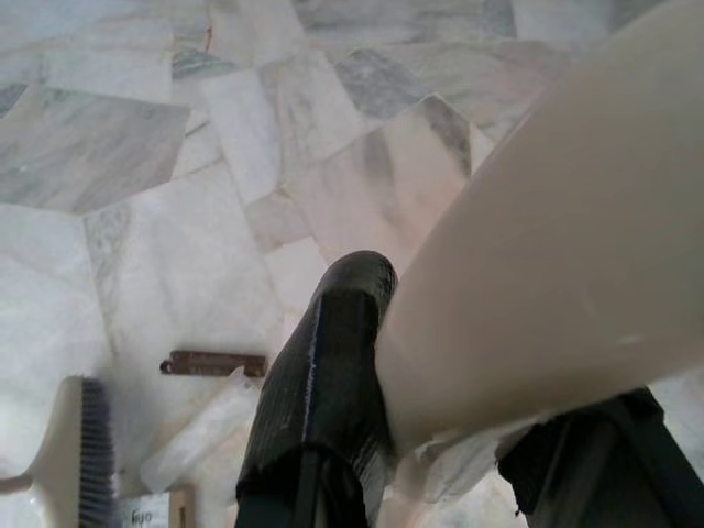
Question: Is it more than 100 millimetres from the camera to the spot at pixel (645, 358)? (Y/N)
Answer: N

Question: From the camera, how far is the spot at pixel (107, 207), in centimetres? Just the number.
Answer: 88.6

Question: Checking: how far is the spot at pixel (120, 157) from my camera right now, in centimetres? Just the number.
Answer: 92.9

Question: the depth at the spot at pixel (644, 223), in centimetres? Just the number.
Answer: 6.8

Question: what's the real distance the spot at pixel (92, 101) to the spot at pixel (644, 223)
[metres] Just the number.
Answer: 1.166

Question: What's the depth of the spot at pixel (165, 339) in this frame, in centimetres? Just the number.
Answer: 78.0

